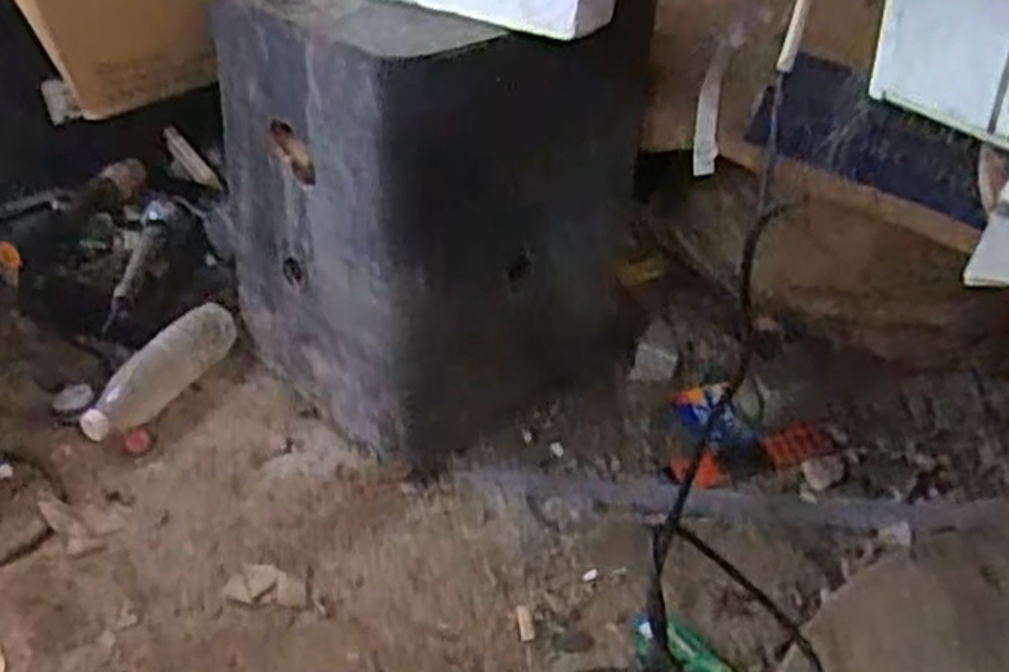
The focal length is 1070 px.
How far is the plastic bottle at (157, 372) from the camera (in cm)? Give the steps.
Endpoints: (85, 436), (229, 311)
True span ≈ 19.9 cm
Span in the image = √((229 - 85)² + (436 - 311)²) = 191 px
Depth = focal length × true span / span in the image = 1070 × 19.9 / 191 = 111.5 cm
